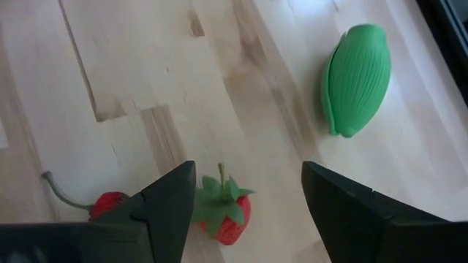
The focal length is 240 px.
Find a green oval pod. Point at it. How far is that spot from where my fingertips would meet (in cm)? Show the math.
Where the fingertips would meet: pixel (255, 171), depth ≈ 10.9 cm
Green oval pod: pixel (357, 79), depth ≈ 17.8 cm
Forward = object depth - fingertip depth = 17.8 - 10.9 = 6.9 cm
Right of the fingertips ≈ 8.4 cm
Down from the fingertips ≈ -5.8 cm
Straight-line distance = √(forward² + right² + down²) = √(6.9² + 8.4² + (-5.8)²) = 12.3 cm
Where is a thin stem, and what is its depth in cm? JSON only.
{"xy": [63, 197], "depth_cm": 13.1}
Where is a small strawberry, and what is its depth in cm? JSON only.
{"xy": [224, 216], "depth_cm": 12.3}
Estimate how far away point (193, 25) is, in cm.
18.3
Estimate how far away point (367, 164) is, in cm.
21.0
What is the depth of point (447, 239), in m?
0.042
